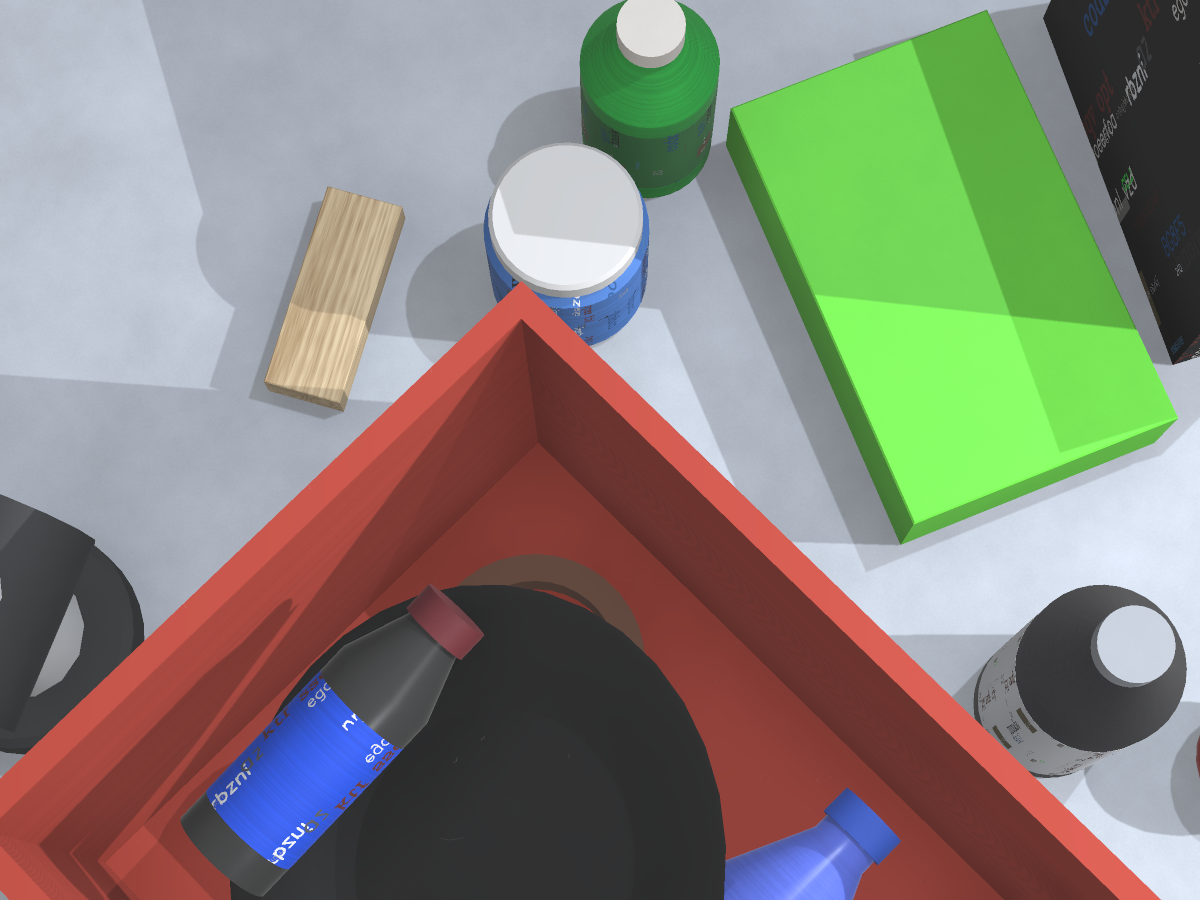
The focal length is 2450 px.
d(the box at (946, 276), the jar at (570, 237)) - 17.8 centimetres.
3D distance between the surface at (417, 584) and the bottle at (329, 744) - 20.7 centimetres.
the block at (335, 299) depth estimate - 116.0 centimetres.
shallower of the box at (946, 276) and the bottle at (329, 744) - The bottle.
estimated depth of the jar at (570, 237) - 108.6 centimetres.
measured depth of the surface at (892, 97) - 114.5 centimetres.
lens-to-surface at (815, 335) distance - 115.7 centimetres.
